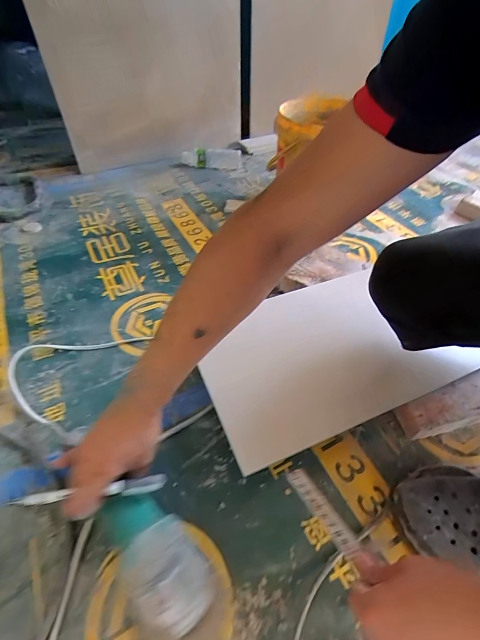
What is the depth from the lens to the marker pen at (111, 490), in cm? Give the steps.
Edge pixels: (8, 504), (166, 480)
Real size across the line of sight ≈ 17.7 cm
Size in the image = √((166 − 8)² + (504 − 480)²) = 160 px
Focal length ≈ 330 px
Depth = focal length × real size / size in the image = 330 × 17.7 / 160 = 36.5 cm
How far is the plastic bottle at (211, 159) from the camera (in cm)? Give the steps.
Edge pixels: (180, 160), (242, 160)
Real size across the line of sight ≈ 21.6 cm
Size in the image = 242 − 180 = 62 px
Depth = focal length × real size / size in the image = 330 × 21.6 / 62 = 115.0 cm
